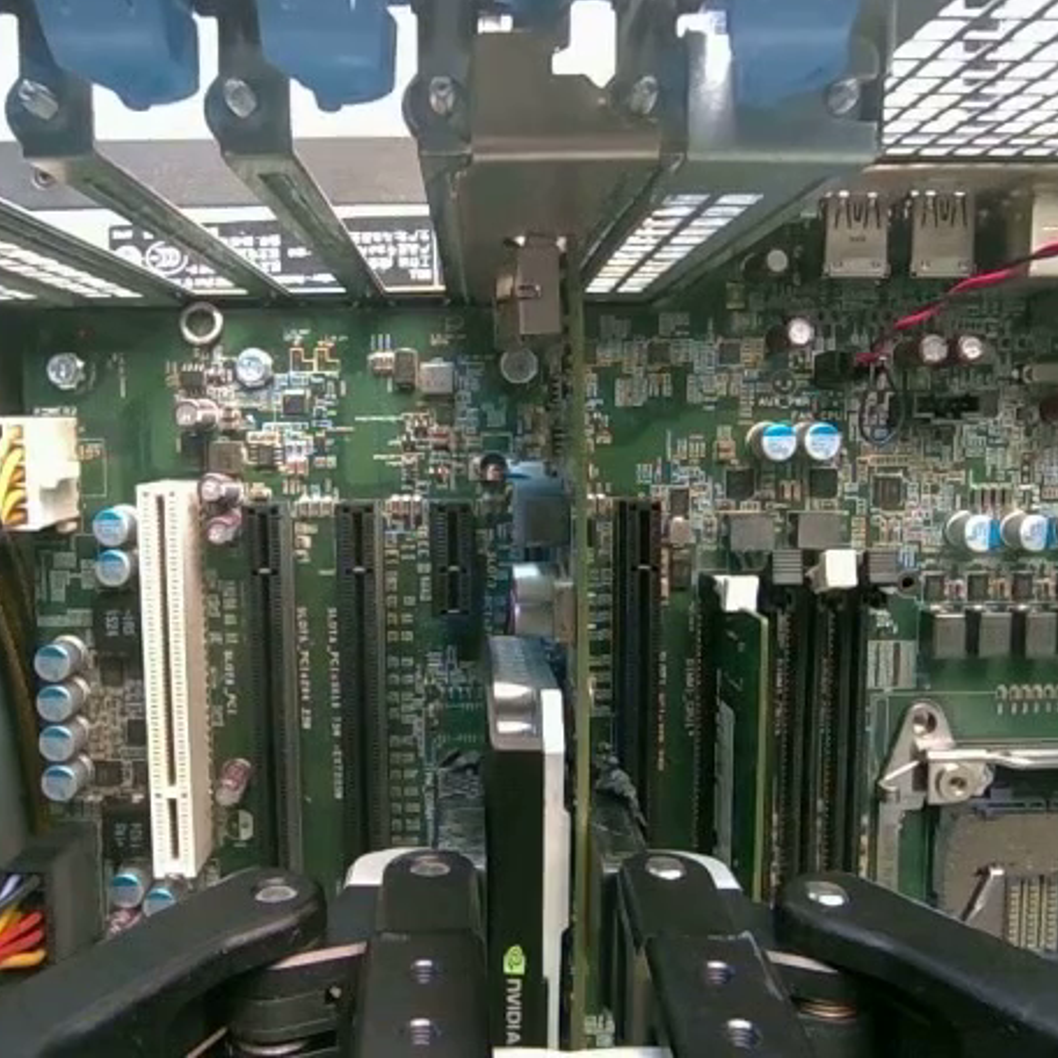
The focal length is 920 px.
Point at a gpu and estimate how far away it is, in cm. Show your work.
Position in the image: (527, 757)
Opposite edges: (486, 842), (569, 839)
Size in pixels = √((569 − 486)² + (842 − 839)²) = 83 px
Physical size ≈ 1.2 cm
Distance from the camera = focal length × physical size / size in pixels = 920 × 1.2 / 83 = 13.3 cm
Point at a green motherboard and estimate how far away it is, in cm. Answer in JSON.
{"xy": [367, 407], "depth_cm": 20.3}
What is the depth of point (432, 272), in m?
0.198
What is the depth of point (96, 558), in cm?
20.5
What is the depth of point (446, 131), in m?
0.094
